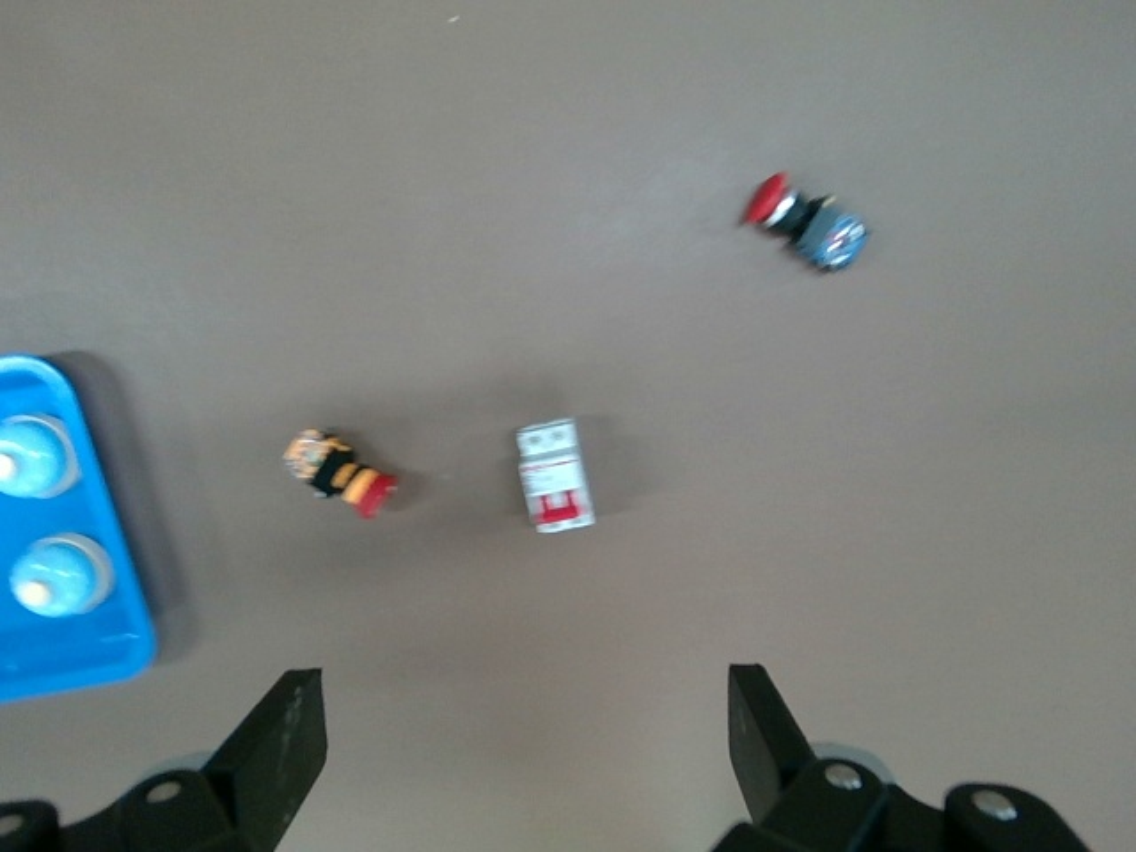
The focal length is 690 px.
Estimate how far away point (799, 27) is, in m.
0.472
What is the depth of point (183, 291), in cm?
51.3
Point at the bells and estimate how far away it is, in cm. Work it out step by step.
Pixel: (32, 457)
Edge pixels: (40, 416), (40, 497)
Size in the image = 497 - 416 = 81 px
Actual size: about 6.2 cm
Distance from the camera = focal length * actual size / size in the image = 690 * 6.2 / 81 = 52.8 cm
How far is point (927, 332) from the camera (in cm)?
51.3
